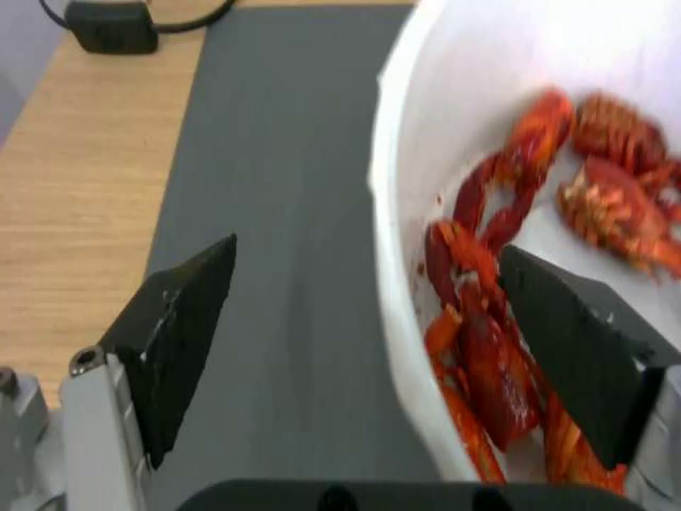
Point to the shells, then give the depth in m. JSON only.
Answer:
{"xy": [497, 354], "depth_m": 0.151}

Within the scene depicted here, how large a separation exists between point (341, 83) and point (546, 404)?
213mm

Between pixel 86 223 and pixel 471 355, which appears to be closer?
pixel 471 355

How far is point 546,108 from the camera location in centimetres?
19.2

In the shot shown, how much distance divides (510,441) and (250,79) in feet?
0.839

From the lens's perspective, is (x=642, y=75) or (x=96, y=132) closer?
(x=642, y=75)

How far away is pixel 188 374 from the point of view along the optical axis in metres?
0.096

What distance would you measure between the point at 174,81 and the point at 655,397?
316 mm

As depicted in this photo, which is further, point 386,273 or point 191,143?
point 191,143

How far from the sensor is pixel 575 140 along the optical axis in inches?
7.74

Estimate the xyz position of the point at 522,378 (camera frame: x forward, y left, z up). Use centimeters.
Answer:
(14.7, -7.8, -3.9)

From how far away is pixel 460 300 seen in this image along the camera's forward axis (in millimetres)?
169

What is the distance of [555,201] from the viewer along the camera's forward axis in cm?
20.3

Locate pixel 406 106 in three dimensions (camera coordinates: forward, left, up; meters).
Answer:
(0.136, -0.027, 0.044)

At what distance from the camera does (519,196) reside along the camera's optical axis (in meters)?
0.197

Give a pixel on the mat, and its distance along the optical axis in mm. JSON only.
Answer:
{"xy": [284, 212], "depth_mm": 226}

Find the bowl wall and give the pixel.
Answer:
(397, 234)

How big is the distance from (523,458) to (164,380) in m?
0.150

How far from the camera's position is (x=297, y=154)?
9.66 inches

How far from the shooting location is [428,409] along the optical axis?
0.095 m
